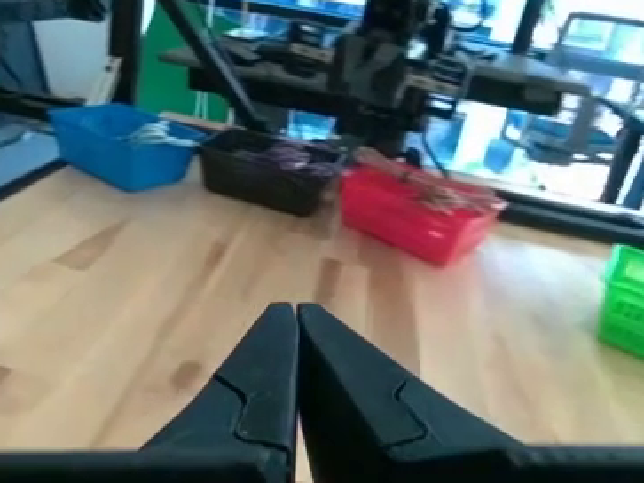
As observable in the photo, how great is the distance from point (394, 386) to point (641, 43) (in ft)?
11.802

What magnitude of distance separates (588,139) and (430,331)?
2.878 m

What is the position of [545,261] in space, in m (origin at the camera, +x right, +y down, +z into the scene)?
(0.243, 0.022, 0.668)

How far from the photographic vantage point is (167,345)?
0.390 metres

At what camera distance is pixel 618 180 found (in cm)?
263.4

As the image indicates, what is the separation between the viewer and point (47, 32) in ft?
9.290

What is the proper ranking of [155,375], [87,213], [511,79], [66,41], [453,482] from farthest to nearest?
[66,41] → [511,79] → [87,213] → [155,375] → [453,482]

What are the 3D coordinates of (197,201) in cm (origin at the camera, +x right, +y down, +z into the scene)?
(-13.8, -4.4, 62.2)

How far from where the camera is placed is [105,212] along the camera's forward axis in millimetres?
553

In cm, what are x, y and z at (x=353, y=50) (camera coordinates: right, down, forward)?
(2.9, -18.4, 55.7)

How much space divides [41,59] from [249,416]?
3355 millimetres

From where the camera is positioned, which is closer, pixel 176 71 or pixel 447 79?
pixel 447 79

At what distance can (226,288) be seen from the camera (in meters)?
0.475

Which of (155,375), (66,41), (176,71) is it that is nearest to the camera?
(155,375)

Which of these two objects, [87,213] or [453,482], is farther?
[87,213]

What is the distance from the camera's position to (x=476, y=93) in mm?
1063

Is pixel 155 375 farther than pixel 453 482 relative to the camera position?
Yes

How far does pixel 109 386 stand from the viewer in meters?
0.342

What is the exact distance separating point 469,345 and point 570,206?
1.401ft

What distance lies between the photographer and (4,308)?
15.10 inches

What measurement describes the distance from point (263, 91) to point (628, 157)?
2.029m

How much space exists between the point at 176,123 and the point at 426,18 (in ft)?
1.013

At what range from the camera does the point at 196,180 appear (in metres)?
0.679
